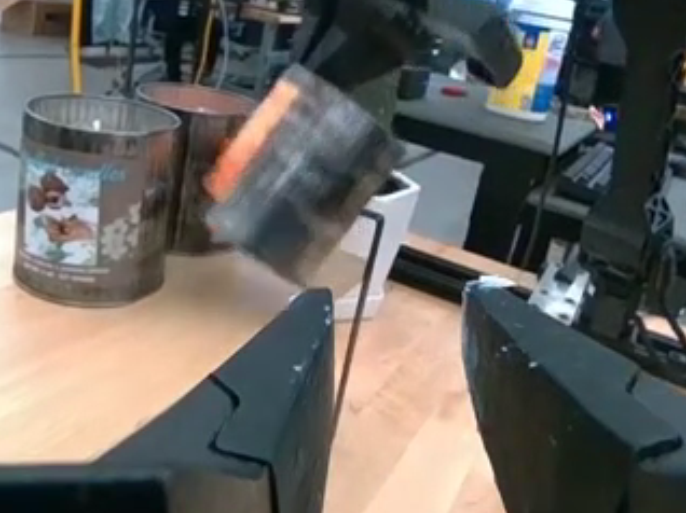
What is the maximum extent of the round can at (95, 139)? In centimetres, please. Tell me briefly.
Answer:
The length of the round can at (95, 139) is about 10.8 cm.
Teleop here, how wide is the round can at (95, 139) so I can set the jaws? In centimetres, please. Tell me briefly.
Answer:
Measured across, the round can at (95, 139) comes to 6.8 cm.
